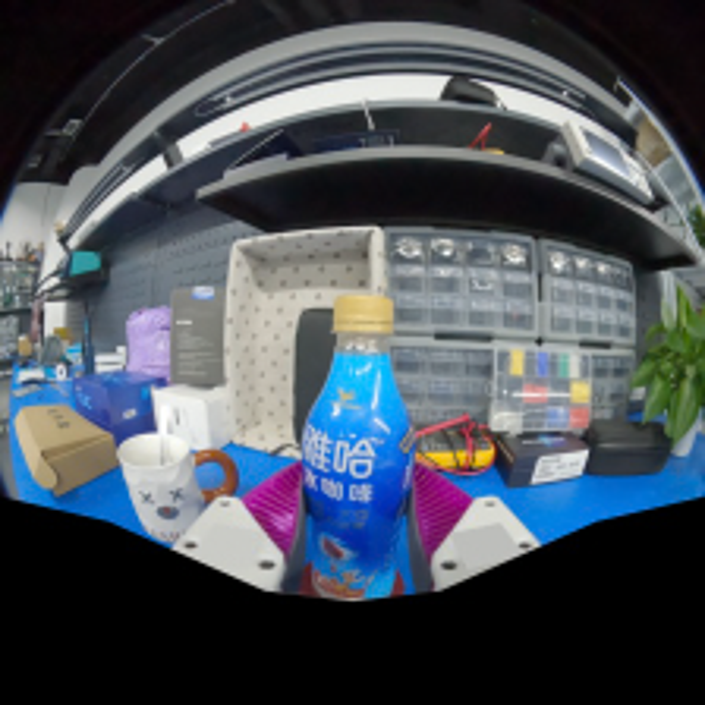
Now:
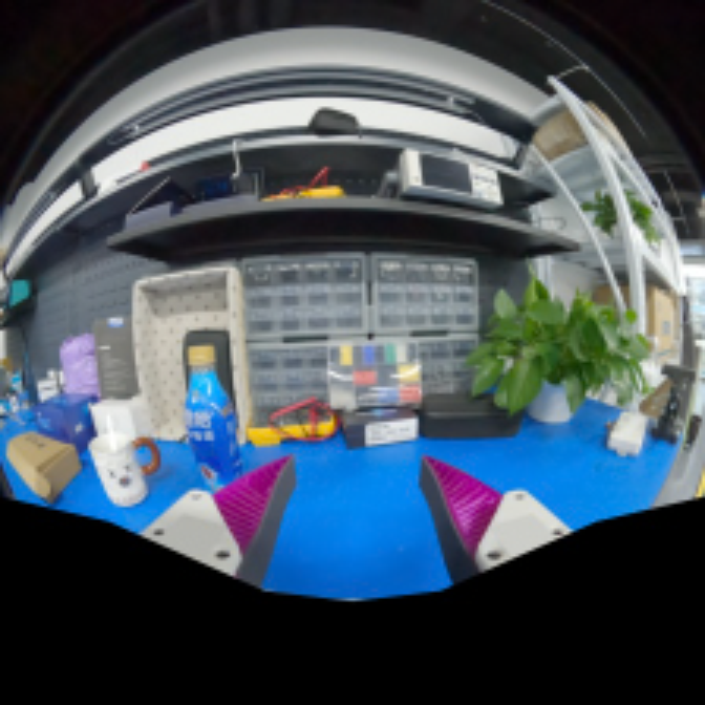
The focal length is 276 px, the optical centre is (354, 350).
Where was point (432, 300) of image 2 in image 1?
[598, 305]
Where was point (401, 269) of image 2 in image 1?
[569, 262]
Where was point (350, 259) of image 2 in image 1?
[519, 242]
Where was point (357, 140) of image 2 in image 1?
[500, 112]
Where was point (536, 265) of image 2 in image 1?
[662, 280]
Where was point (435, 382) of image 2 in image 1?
[594, 406]
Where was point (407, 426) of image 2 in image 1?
[578, 459]
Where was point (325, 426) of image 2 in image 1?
[483, 454]
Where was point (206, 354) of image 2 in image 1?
[375, 314]
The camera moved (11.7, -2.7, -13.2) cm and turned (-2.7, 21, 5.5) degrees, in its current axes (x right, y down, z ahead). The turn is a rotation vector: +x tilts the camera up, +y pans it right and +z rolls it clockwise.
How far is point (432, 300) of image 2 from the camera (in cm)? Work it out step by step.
Same point in image 1: (598, 305)
Lens distortion: too large to triangulate
Estimated depth ≈ 62.2 cm
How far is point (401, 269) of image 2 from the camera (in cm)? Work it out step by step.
Same point in image 1: (569, 262)
Lens distortion: too large to triangulate
Estimated depth ≈ 59.9 cm
